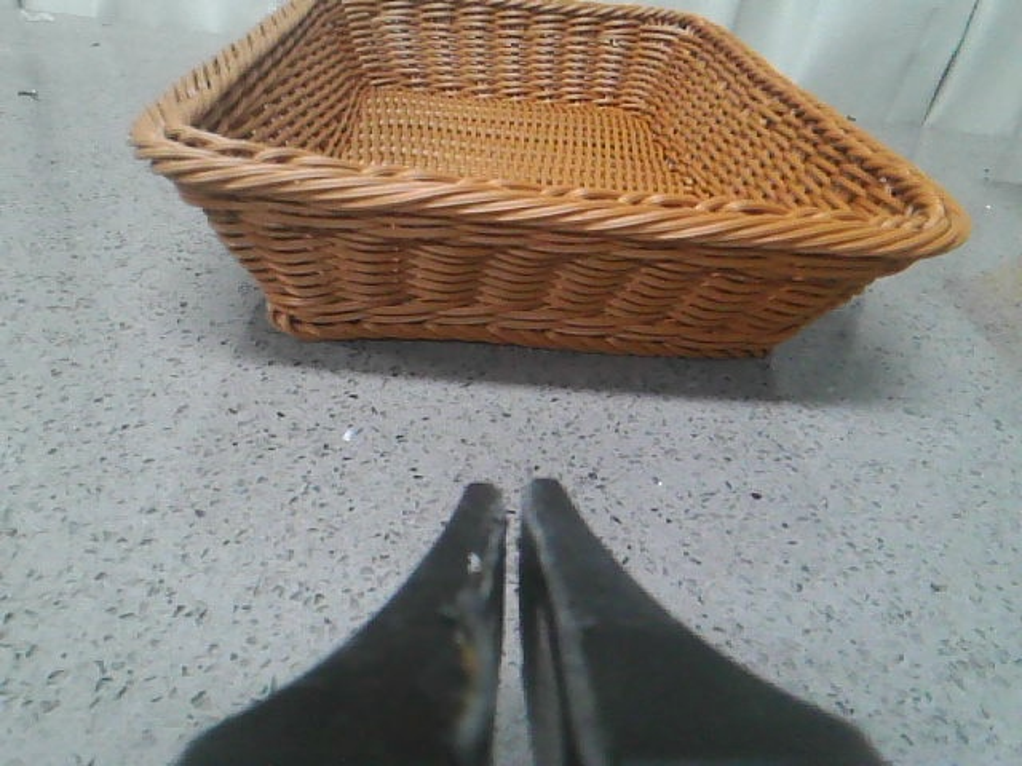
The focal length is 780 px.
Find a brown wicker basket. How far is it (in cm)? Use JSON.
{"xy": [545, 278], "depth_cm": 23.5}
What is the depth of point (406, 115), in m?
0.438
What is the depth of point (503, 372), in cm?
25.5
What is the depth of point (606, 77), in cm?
49.9
